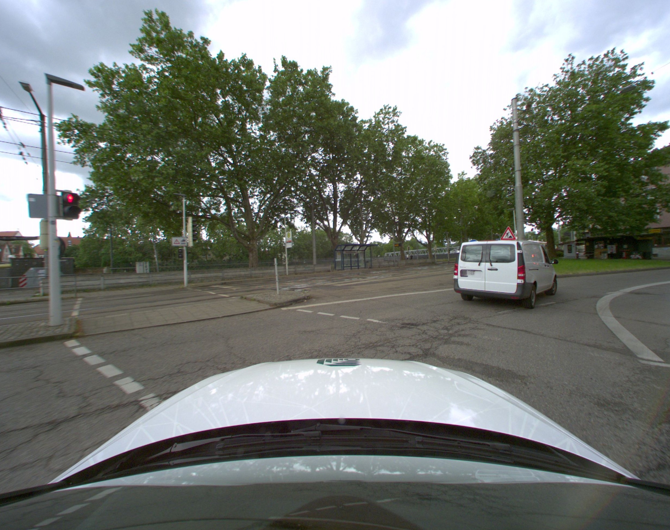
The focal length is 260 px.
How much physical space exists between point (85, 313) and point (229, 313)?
164 inches

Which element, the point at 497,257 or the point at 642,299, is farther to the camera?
the point at 642,299

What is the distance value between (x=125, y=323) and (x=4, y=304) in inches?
351

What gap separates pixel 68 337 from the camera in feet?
16.2

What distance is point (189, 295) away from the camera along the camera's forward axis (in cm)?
1024

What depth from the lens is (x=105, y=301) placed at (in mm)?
9209

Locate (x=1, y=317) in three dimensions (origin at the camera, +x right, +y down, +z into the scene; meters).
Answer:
(-9.03, 1.41, 7.13)

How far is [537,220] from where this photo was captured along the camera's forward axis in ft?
83.4

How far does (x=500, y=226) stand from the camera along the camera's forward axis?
76948 mm

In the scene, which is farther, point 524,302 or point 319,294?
point 319,294

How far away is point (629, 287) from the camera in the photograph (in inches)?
427

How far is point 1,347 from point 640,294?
16.9m

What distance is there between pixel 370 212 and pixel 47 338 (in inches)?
1557

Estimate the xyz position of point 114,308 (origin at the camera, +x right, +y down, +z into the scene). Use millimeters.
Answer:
(-6499, 1269, 7769)

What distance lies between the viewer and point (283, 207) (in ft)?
92.3

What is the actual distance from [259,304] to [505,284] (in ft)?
21.9

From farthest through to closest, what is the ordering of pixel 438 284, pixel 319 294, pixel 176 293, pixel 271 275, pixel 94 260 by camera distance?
pixel 94 260, pixel 271 275, pixel 438 284, pixel 176 293, pixel 319 294

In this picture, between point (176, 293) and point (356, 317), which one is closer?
point (356, 317)

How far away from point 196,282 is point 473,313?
49.3ft

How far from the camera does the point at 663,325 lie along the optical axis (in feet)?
17.7

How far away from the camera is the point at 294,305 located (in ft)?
24.9

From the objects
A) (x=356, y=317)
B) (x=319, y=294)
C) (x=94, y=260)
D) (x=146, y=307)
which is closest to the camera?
(x=356, y=317)

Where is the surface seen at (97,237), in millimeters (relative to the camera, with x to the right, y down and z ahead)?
(-69761, -7966, 76823)
